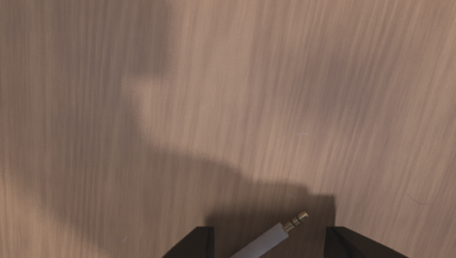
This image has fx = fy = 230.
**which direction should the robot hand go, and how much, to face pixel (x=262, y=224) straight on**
0.003 meters to the left, 0.006 meters up.

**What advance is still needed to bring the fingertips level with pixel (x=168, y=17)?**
0.008 meters.

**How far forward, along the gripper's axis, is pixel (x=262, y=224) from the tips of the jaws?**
0.005 meters.

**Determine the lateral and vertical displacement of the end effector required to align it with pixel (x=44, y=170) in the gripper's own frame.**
0.112 meters to the left, 0.034 meters up.

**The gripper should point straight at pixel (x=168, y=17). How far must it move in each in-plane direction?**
0.046 meters to the left, 0.104 meters up.

